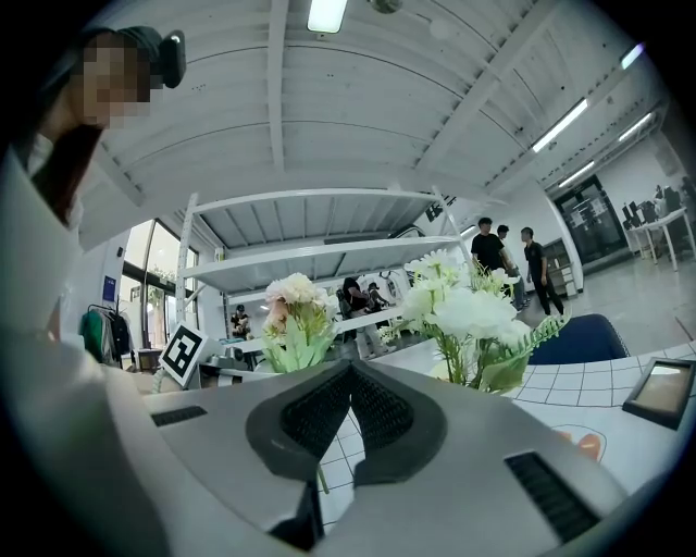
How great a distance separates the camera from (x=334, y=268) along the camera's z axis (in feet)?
4.35

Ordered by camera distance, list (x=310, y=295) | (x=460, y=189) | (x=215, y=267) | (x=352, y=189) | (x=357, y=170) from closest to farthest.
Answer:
(x=310, y=295) < (x=215, y=267) < (x=352, y=189) < (x=357, y=170) < (x=460, y=189)

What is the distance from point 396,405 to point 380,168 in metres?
2.58

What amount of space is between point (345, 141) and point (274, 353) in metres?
2.19

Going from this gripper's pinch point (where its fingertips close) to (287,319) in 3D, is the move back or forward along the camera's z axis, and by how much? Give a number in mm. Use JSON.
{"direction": "forward", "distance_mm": 113}

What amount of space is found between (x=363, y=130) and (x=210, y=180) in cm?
194.0

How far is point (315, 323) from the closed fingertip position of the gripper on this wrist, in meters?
0.12

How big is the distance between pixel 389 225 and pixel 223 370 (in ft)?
5.92

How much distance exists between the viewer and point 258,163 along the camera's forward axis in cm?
153.2

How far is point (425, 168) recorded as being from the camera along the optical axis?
1986mm

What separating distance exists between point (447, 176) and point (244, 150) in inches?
122.81

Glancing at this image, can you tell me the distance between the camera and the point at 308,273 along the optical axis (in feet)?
4.21

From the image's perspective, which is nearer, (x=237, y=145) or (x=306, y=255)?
(x=306, y=255)

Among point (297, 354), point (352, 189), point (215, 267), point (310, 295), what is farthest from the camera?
point (352, 189)

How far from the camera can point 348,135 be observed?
1.51 meters

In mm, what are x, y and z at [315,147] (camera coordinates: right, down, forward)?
(-410, -1511, 1562)

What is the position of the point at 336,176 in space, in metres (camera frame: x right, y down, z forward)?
(-0.207, -1.404, 2.031)

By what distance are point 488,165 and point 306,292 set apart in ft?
12.67

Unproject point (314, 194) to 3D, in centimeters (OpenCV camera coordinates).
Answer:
(-24.0, -55.3, 98.4)

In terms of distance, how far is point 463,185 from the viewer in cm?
256.4

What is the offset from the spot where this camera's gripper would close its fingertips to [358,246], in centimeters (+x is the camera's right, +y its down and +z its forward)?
(4.6, -24.3, 83.3)

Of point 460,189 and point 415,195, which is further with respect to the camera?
point 460,189

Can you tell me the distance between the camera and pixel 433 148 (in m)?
1.74

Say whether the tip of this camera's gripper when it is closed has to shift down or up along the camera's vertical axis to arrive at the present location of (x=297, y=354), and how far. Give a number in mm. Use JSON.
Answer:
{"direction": "down", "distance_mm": 46}

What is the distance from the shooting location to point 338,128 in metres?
1.41

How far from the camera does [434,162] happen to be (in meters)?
1.86

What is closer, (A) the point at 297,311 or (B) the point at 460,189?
(A) the point at 297,311
